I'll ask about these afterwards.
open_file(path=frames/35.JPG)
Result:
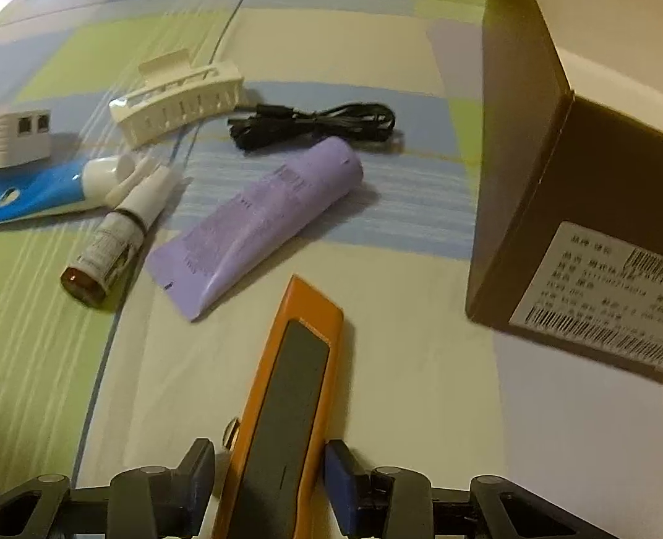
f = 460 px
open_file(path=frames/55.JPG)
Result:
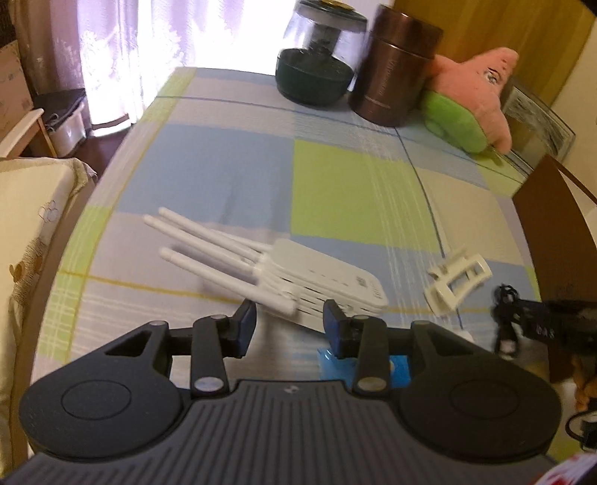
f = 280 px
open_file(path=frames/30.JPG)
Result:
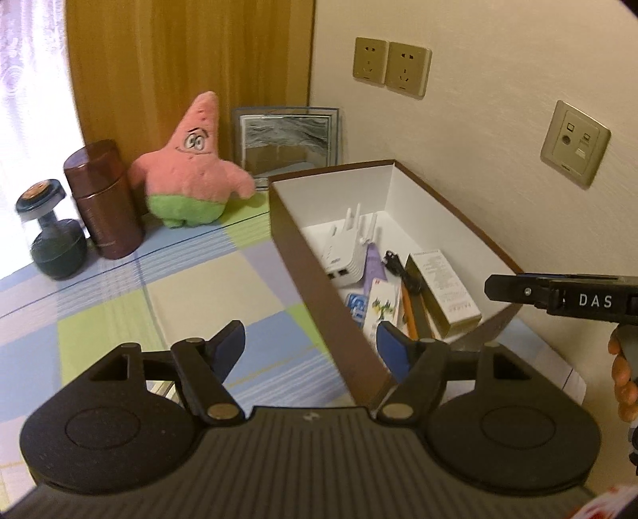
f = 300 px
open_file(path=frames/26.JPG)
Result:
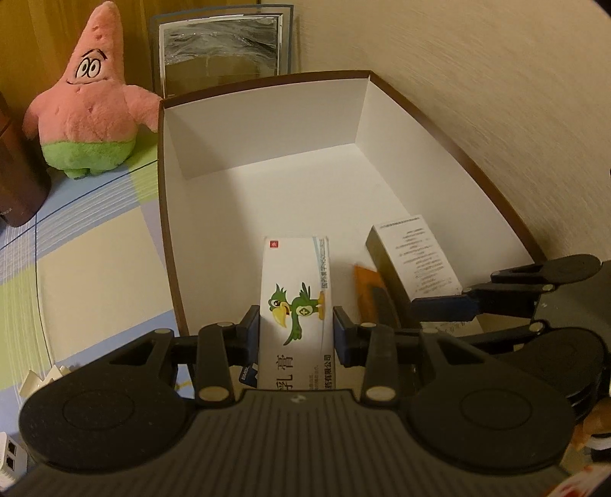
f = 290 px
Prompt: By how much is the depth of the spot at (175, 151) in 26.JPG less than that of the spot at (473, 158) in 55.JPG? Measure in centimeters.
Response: 14.3 cm

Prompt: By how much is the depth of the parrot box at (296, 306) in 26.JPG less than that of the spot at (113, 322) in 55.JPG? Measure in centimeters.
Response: 3.6 cm

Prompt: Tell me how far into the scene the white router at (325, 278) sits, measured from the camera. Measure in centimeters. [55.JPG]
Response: 19.0 cm

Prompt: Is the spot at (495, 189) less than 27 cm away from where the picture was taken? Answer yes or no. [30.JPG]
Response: No

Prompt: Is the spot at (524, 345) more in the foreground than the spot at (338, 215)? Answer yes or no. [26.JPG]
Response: Yes

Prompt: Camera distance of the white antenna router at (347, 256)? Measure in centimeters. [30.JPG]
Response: 42.3 cm

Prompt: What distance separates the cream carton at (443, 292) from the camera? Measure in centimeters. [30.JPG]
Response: 39.5 cm

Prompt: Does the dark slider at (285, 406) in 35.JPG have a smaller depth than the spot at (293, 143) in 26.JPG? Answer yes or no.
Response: Yes

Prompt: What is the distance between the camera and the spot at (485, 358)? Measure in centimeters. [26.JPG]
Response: 6.7 cm

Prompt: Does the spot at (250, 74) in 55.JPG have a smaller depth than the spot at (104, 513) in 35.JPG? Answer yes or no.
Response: No

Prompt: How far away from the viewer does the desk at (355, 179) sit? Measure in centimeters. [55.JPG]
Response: 32.3 cm

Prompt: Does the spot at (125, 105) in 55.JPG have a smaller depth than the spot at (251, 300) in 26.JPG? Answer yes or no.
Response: No

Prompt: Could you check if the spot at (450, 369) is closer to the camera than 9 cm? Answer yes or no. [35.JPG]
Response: No

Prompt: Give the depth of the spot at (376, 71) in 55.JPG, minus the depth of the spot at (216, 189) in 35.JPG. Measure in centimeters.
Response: 10.8 cm

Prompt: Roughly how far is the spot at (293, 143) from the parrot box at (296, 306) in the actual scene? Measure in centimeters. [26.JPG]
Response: 26.1 cm

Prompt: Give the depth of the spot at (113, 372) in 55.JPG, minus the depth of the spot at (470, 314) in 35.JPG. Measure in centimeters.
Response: -14.3 cm

